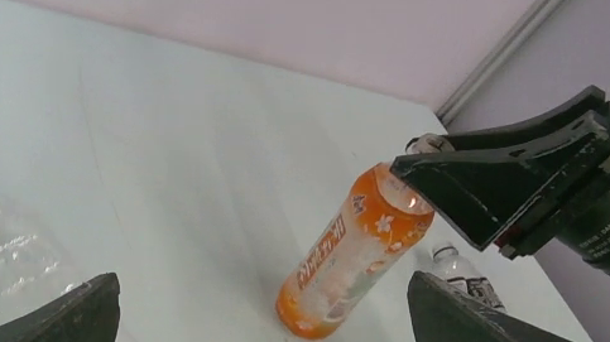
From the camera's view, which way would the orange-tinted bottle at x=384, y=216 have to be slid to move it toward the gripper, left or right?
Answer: left
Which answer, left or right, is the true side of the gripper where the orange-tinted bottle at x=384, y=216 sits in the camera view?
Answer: right
